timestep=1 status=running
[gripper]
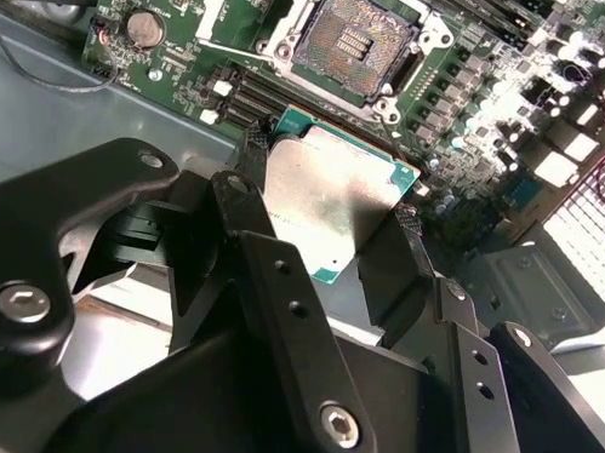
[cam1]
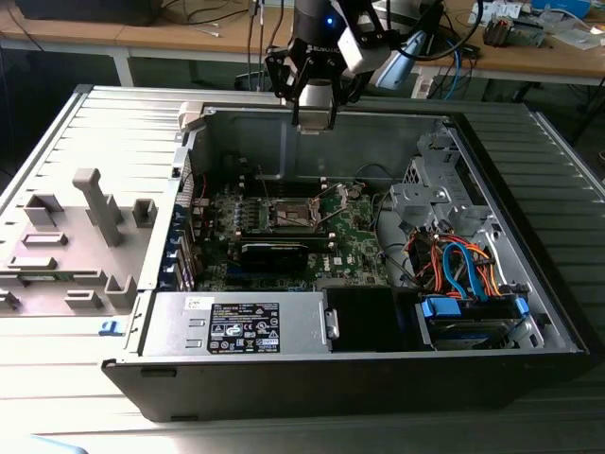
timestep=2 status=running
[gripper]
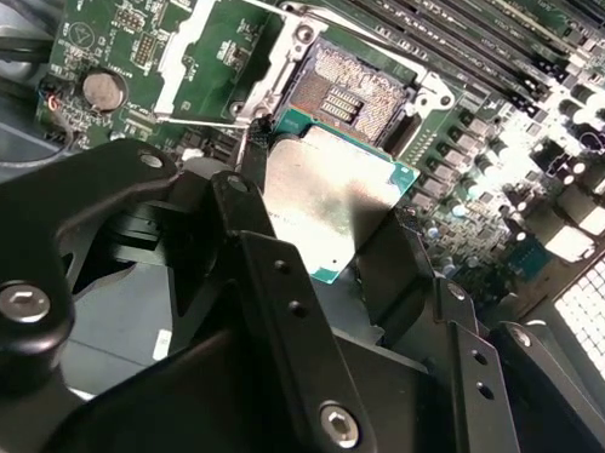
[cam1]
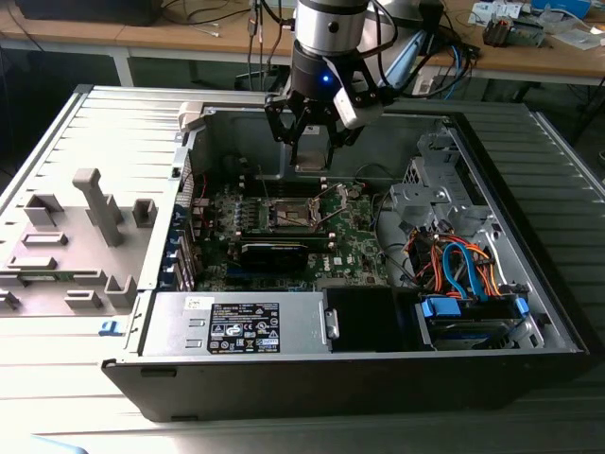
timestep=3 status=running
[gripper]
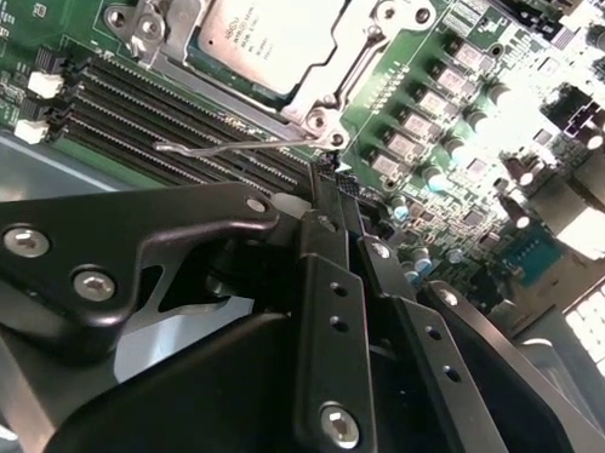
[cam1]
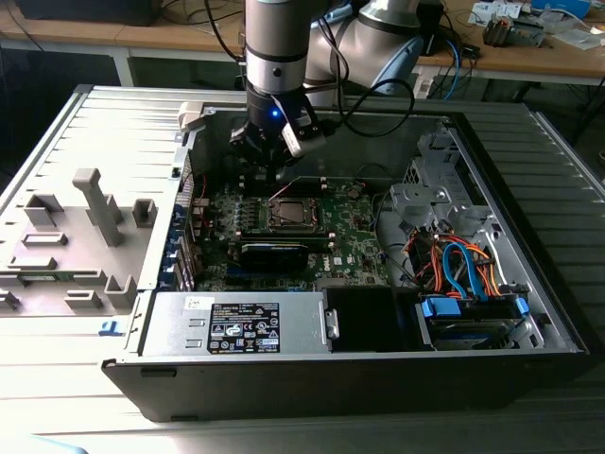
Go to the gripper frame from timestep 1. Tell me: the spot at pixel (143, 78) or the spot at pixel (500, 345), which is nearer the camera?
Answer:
The spot at pixel (500, 345).
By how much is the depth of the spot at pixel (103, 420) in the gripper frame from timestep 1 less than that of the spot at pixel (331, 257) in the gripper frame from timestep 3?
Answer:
4.9 cm.
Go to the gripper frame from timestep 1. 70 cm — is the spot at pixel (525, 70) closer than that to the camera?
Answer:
Yes.
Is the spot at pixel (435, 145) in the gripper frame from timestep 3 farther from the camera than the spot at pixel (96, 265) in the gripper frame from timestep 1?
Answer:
Yes.
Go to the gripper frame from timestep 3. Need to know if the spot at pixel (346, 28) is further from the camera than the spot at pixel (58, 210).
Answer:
Yes.
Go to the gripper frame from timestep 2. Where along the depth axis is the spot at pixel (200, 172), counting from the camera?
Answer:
Approx. 12.4 cm.
